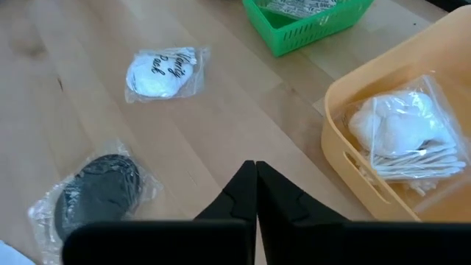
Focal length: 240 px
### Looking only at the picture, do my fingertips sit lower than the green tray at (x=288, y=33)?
Yes.

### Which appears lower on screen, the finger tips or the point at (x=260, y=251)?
The point at (x=260, y=251).

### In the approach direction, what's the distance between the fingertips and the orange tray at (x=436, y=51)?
Approximately 17.1 centimetres.

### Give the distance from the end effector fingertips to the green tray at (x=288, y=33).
Approximately 21.9 centimetres.

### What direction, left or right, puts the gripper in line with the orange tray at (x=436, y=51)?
Right.

